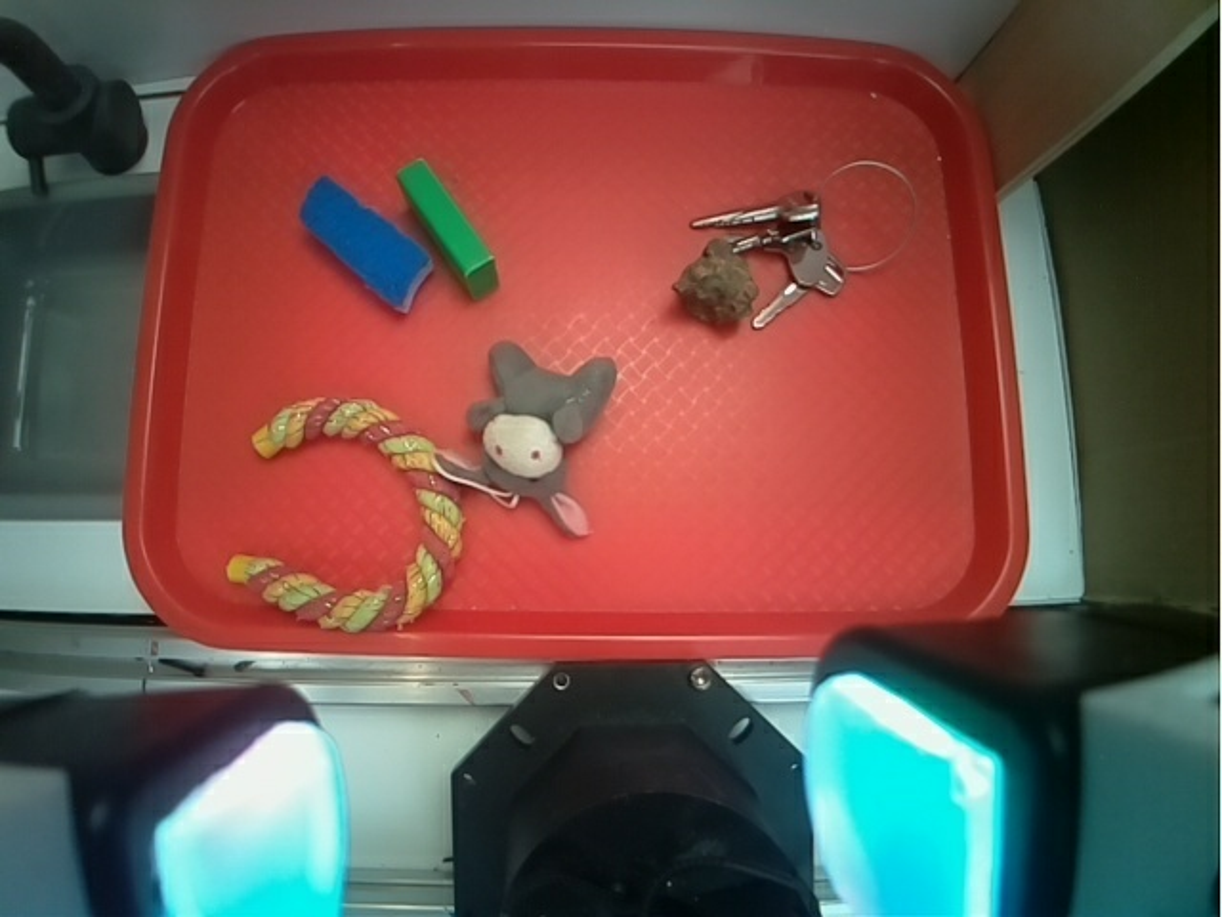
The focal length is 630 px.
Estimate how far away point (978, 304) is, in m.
0.298
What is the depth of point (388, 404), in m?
0.296
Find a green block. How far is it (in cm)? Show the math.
Location: (445, 226)
Endpoints: (407, 165), (492, 292)
Size in pixels = √((492 - 407)² + (292 - 165)²) = 153 px
Actual size ≈ 6.8 cm
Distance from the camera = focal length × actual size / size in pixels = 630 × 6.8 / 153 = 28.0 cm
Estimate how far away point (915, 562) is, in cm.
29.5
